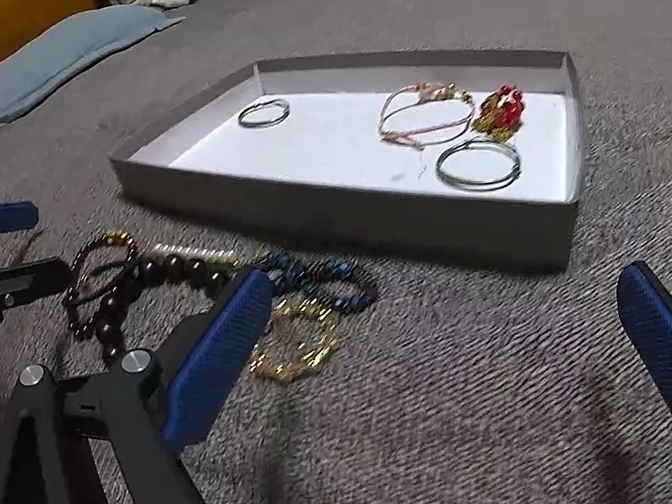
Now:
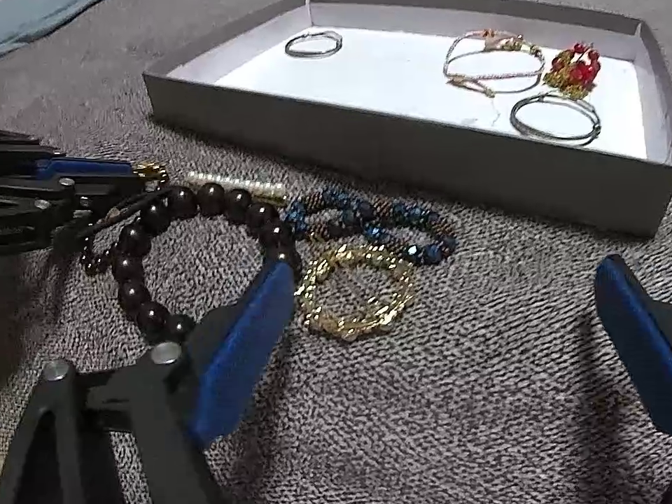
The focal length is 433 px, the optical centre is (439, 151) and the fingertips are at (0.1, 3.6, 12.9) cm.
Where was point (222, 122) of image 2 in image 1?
[182, 200]
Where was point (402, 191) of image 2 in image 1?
[336, 249]
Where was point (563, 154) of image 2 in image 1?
[472, 203]
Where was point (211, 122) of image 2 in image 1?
[173, 200]
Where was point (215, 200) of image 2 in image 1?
[177, 270]
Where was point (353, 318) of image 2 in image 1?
[289, 363]
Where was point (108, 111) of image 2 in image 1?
[83, 190]
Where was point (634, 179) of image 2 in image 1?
[537, 219]
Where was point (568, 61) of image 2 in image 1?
[495, 105]
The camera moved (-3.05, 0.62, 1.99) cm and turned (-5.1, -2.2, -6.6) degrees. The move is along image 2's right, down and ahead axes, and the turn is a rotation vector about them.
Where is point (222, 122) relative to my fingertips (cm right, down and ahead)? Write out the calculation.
In image 1: (182, 200)
Lens distortion: too large to triangulate
Depth by eye ≈ 20.4 cm
Right of the camera ≈ -11.3 cm
Down from the camera ≈ -1.5 cm
From the fingertips = (right, down, depth) - fingertips = (-11.3, -1.5, 20.4) - (0.1, 3.6, 12.9) = (-11.4, -5.1, 7.5) cm
Would closing now pinch that exact spot? no
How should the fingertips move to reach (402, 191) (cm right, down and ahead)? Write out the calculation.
In image 1: (336, 249)
Lens distortion: too large to triangulate
Depth by eye ≈ 18.1 cm
Right of the camera = (x - centre x) * depth / focal length = (402 - 439) * 18.1 / 433 = -1.5 cm
Down from the camera = (y - centre y) * depth / focal length = (191 - 151) * 18.1 / 433 = 1.7 cm
From the fingertips = (right, down, depth) - fingertips = (-1.5, 1.7, 18.1) - (0.1, 3.6, 12.9) = (-1.6, -1.9, 5.2) cm
Would closing now pinch that exact spot? no
